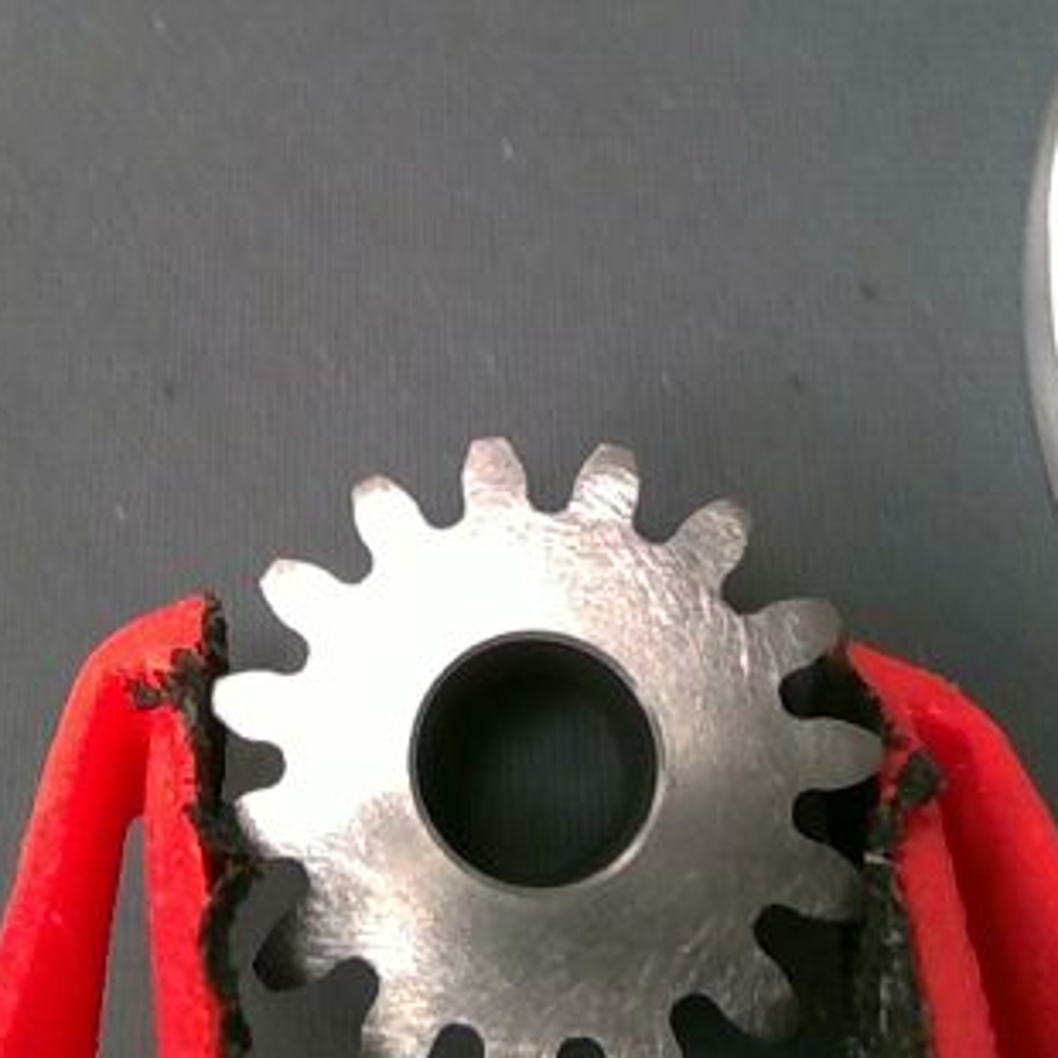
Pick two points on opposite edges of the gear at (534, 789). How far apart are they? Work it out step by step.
Actual span ≈ 3.8 cm
Opposite edges: (249, 839), (864, 732)
Apparent span = sqrt((864 - 249)^2 + (839 - 732)^2) = 624 px
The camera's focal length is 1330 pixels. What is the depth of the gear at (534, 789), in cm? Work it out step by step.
Distance = focal length * actual span / apparent span = 1330 * 3.8 / 624 = 8.1 cm
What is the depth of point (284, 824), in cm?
7.8
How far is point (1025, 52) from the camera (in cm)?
11.9
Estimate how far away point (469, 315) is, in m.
0.12
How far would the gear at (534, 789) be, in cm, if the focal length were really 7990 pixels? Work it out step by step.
Distance = focal length * actual span / apparent span = 7990 * 3.8 / 624 = 48.7 cm
